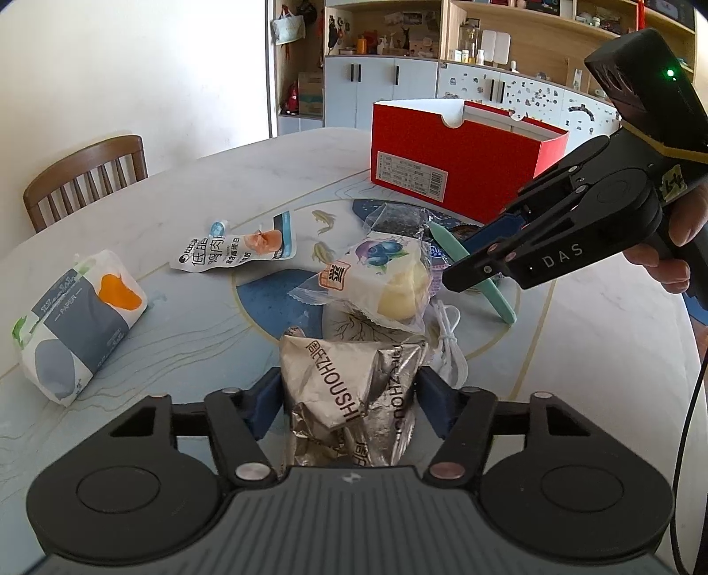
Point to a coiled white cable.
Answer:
(446, 341)

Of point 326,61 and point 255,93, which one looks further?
point 326,61

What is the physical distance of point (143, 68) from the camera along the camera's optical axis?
2.463 ft

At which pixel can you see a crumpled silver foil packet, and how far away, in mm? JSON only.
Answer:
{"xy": [350, 389], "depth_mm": 119}

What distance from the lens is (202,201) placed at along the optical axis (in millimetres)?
379

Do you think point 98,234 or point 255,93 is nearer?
point 98,234

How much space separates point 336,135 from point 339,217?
15.82 inches

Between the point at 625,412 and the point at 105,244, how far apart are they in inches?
19.90

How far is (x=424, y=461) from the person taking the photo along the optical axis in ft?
0.481

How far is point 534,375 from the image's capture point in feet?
0.608

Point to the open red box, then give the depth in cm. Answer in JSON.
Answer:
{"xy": [459, 164], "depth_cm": 32.6}

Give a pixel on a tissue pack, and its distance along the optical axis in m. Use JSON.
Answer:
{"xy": [75, 319], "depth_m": 0.161}

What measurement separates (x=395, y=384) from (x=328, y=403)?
0.027 meters

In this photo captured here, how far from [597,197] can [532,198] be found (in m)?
0.085

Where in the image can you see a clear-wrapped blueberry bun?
[380,283]

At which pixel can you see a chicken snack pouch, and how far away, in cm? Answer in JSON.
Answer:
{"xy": [239, 248], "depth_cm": 26.7}

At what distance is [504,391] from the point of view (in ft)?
0.580

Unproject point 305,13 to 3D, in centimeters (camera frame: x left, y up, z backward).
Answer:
(41.5, 261.4, -224.8)

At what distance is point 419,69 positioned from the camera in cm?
183.6

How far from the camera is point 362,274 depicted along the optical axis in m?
0.189

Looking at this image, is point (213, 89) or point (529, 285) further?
point (213, 89)

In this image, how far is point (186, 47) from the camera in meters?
0.823

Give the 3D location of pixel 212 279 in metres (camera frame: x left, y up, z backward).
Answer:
(0.111, 0.012, -0.254)
